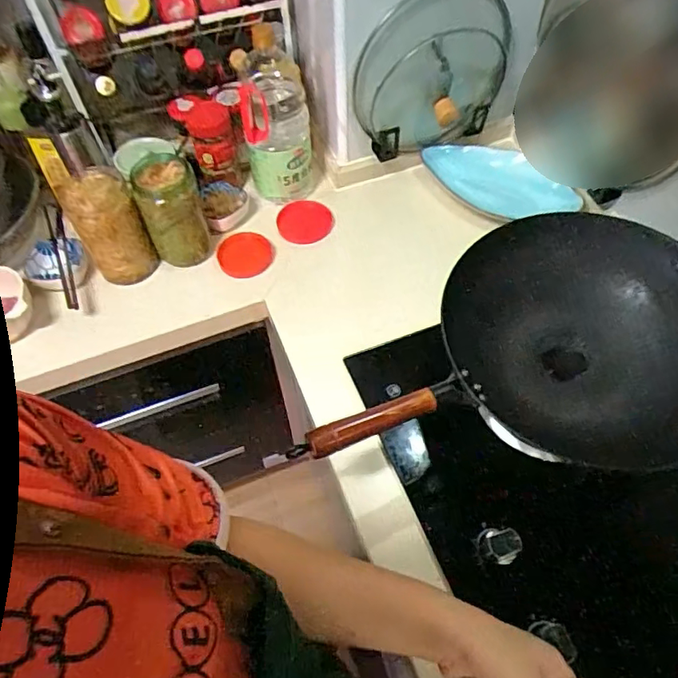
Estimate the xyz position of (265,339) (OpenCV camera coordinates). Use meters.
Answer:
(-0.139, 0.001, 1.024)

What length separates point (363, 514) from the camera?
26.94 inches

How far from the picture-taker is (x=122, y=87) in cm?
91.8

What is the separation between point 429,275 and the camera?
91.2 centimetres

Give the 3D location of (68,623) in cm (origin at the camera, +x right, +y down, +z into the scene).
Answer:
(-12.3, 12.9, 24.5)

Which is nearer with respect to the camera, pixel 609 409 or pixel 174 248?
pixel 609 409

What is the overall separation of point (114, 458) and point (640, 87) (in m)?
1.102

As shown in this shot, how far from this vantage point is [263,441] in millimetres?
1155

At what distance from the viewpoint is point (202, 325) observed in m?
0.885

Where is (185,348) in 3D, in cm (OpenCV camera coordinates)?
(-26.7, 1.7, 93.6)

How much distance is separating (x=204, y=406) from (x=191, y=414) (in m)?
0.034

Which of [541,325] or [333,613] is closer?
[333,613]

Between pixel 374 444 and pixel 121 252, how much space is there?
48.6cm

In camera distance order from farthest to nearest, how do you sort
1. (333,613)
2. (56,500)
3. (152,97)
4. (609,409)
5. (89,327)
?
1. (152,97)
2. (89,327)
3. (609,409)
4. (333,613)
5. (56,500)

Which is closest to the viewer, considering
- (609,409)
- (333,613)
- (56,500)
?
(56,500)

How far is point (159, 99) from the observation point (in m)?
0.971

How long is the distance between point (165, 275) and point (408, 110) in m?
0.500

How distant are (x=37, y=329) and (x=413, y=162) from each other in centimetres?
72.3

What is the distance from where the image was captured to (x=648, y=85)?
99.1cm

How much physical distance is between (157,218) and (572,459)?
0.694 meters

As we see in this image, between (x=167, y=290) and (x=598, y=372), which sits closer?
(x=598, y=372)

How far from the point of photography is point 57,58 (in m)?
0.891
